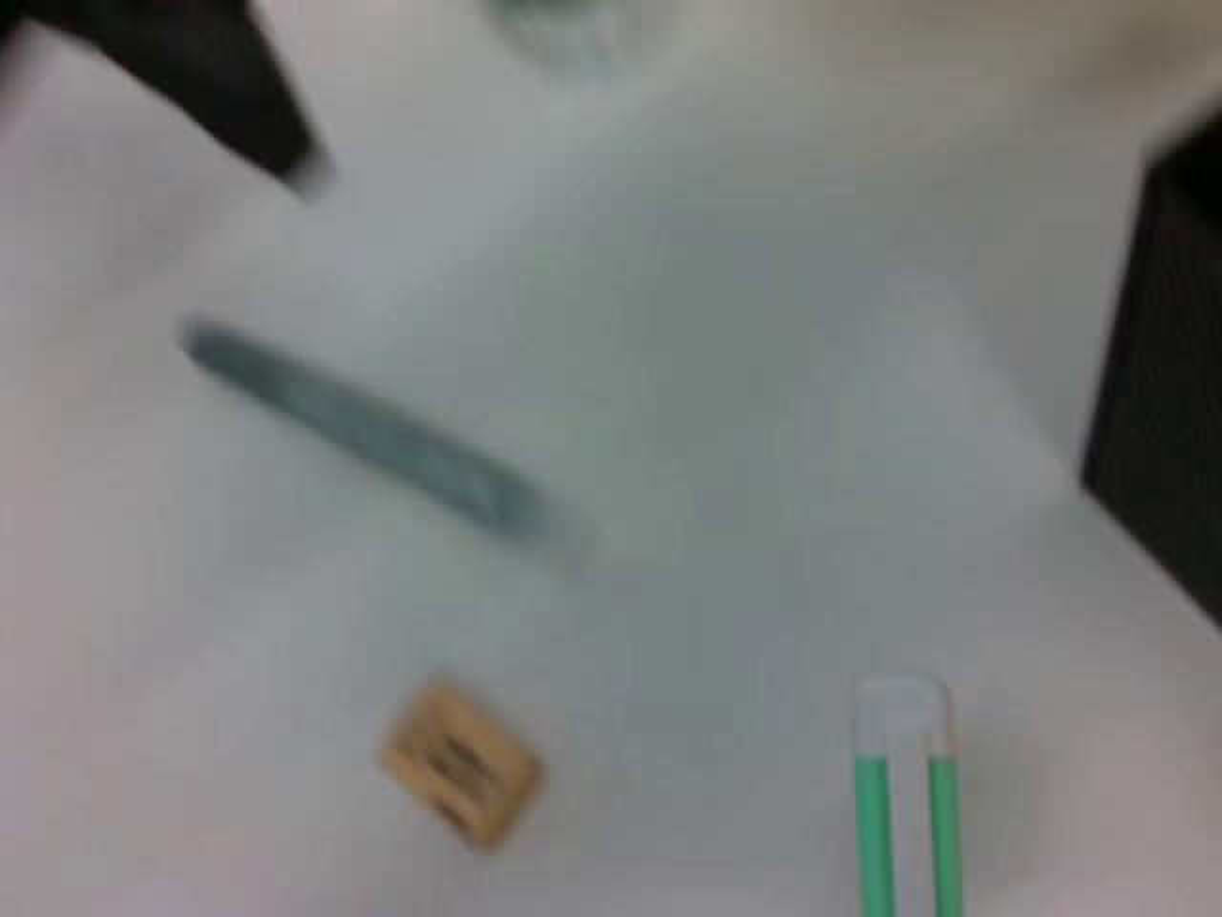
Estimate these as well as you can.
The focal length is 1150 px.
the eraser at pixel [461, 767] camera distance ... 25 centimetres.
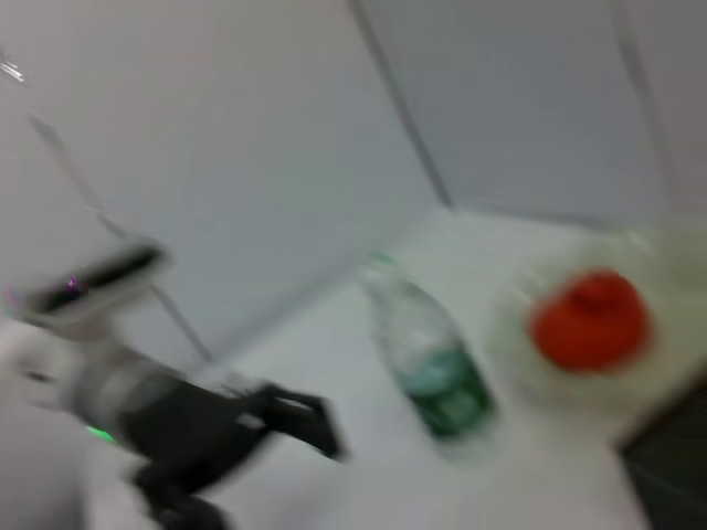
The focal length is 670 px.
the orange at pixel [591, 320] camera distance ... 51 centimetres.
